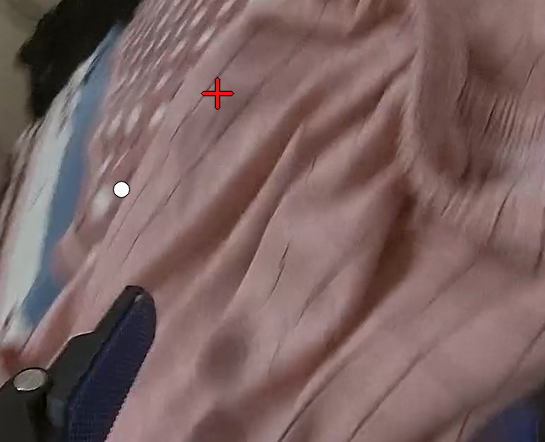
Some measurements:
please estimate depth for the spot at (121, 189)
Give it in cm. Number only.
30.0
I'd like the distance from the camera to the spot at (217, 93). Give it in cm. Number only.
17.5
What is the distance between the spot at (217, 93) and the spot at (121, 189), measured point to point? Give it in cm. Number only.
15.5
